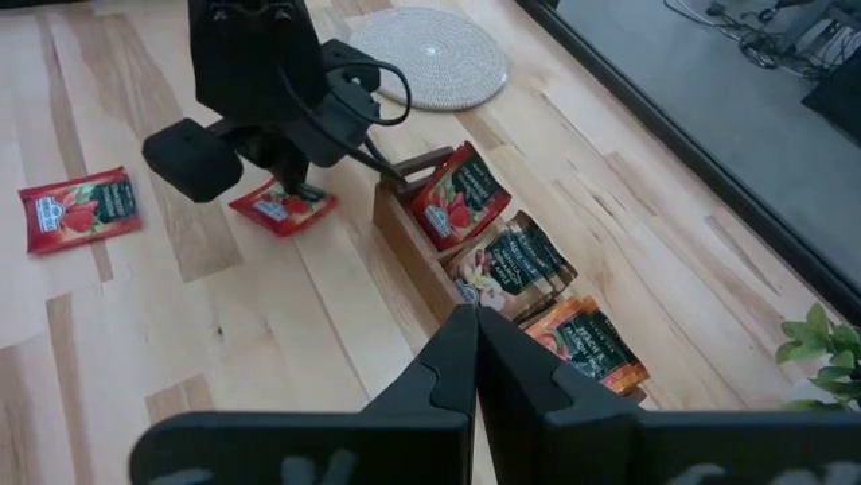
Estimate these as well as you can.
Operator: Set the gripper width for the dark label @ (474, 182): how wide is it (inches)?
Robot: 1.1 inches or so.
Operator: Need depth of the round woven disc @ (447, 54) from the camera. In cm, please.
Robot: Roughly 54.0 centimetres from the viewpoint.
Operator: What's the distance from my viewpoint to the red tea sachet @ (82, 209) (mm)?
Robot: Maybe 350 millimetres.
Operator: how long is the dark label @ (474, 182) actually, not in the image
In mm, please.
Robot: Around 40 millimetres, longest side.
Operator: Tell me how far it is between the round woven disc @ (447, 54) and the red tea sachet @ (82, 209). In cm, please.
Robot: 41.3 centimetres or so.
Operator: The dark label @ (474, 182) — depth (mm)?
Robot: 353 millimetres or so.
